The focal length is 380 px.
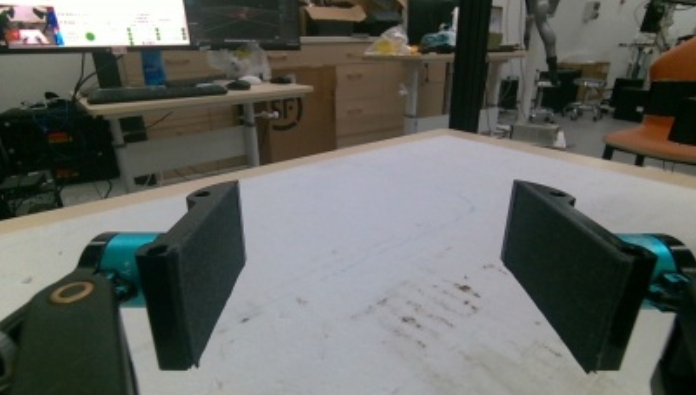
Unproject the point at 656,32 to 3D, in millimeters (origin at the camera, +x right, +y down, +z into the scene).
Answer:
(3207, -1718, 3978)

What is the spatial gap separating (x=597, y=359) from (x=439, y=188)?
0.313m

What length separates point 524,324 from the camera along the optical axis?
0.196 metres

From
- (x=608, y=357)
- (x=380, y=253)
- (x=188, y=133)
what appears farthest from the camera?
(x=188, y=133)

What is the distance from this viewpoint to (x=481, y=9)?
1.327 m

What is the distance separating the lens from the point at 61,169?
6.973 feet

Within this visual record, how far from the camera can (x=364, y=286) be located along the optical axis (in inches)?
8.83

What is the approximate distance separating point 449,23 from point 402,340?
2.796 m

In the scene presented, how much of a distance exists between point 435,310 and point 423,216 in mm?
122

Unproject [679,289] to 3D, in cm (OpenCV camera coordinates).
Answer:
(6.1, 1.7, 7.0)

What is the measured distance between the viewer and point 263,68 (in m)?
1.643

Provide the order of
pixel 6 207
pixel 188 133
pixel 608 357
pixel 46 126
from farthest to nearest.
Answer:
pixel 46 126 → pixel 188 133 → pixel 6 207 → pixel 608 357

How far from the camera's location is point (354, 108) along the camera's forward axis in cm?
293.6

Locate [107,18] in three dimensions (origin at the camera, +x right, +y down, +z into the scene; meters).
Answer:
(-0.860, -0.640, 1.319)

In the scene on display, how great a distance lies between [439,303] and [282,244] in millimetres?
118

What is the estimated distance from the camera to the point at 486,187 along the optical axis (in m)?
0.391

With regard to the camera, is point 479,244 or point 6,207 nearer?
point 479,244

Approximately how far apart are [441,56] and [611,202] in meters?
1.934

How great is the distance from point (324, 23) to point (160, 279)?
2.856 meters

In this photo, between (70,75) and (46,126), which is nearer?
(46,126)

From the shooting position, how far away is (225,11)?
1532 mm

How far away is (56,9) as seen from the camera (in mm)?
1234

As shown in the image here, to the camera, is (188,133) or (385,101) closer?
(188,133)
